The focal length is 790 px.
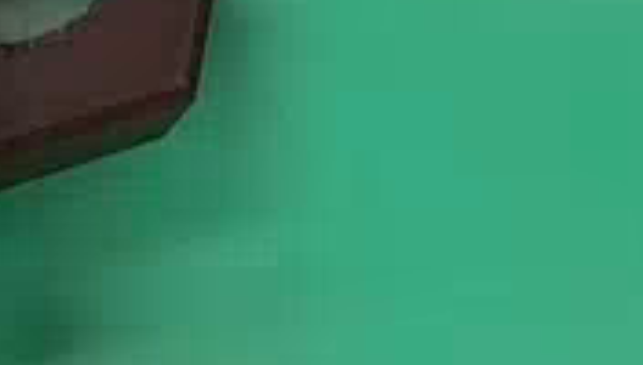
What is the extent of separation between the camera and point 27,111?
0.467ft

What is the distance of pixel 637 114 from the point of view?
0.25m

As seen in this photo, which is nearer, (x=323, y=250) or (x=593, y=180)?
(x=323, y=250)

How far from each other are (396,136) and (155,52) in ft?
0.29

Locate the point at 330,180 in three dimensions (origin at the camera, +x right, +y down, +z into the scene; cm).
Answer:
(0.3, 0.0, 21.2)

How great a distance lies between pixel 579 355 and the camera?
23.0 centimetres

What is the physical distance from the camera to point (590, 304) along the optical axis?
0.23 metres

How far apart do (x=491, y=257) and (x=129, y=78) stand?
0.395 ft

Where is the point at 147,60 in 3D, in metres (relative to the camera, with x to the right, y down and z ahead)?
(-0.031, -0.022, 0.148)

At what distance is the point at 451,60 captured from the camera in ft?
0.74

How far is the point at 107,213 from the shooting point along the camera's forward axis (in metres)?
0.19

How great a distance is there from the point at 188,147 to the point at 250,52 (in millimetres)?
30

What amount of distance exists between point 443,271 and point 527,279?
2.8cm

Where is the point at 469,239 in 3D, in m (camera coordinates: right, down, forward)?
(0.043, 0.016, 0.223)

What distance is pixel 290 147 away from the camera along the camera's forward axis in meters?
0.21

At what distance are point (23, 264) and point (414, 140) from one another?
10.4cm

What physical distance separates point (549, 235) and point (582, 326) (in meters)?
0.03

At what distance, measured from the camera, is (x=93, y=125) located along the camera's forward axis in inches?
5.74

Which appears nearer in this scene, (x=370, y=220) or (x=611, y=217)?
(x=370, y=220)

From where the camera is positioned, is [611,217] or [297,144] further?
[611,217]

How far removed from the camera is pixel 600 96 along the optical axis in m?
0.24
